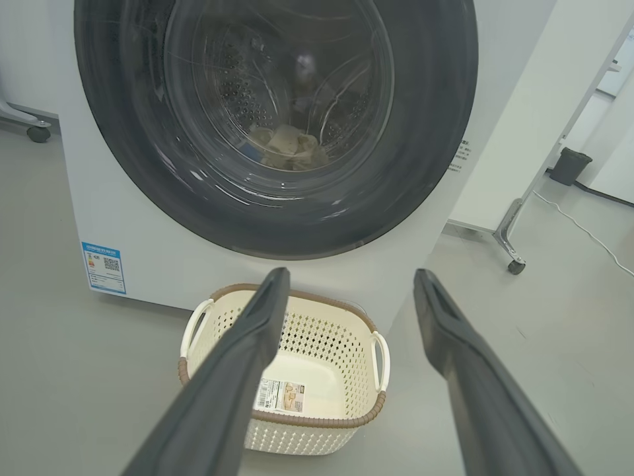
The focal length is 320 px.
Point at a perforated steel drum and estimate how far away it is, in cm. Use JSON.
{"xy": [238, 98], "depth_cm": 45.6}
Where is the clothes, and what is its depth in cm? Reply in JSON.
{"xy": [287, 147], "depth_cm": 49.2}
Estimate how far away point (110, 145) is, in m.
0.400
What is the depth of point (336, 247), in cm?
46.7
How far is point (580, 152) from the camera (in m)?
3.360
